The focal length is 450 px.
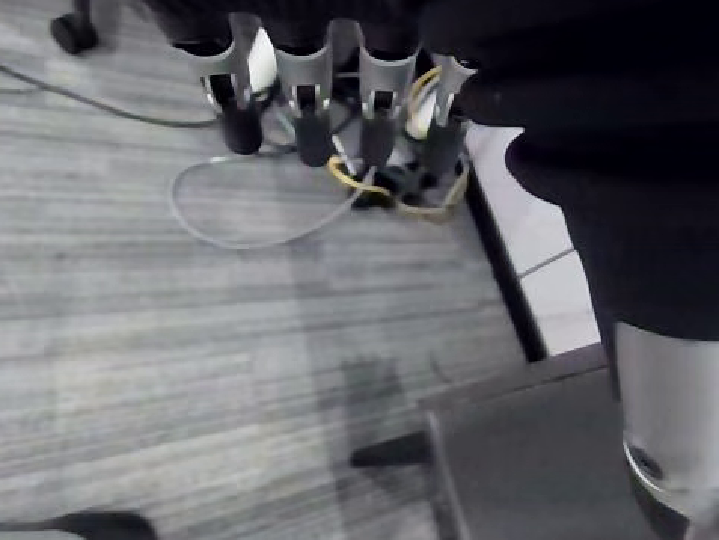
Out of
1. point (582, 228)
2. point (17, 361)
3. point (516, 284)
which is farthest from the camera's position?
point (516, 284)

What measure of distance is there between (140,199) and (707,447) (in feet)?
2.35

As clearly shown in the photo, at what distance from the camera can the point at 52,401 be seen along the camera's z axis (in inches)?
20.98

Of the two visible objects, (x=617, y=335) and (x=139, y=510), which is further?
(x=139, y=510)

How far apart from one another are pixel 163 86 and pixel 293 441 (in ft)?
2.01

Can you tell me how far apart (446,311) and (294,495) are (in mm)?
428

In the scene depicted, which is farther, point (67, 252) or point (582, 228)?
point (67, 252)

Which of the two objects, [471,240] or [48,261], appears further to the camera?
[471,240]

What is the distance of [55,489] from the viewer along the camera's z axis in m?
0.51

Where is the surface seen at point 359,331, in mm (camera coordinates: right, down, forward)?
(0, 102, 772)

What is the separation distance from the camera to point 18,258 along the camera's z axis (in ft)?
1.86

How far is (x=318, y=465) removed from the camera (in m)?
0.65

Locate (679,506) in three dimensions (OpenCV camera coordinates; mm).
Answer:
(64, 47, 95)

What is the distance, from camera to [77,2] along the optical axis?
0.66 meters

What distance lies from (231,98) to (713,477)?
0.14 m

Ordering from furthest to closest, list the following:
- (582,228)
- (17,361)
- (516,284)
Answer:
(516,284) → (17,361) → (582,228)

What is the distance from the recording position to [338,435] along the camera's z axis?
2.245 feet

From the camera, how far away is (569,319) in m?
0.87

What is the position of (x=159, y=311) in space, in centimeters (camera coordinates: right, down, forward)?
(-27.8, 5.7, 62.6)

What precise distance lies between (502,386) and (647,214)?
0.38m

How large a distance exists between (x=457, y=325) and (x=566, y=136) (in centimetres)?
84.3

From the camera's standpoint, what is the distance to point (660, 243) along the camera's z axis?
0.218 ft

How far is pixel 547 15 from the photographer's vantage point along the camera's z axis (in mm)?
54
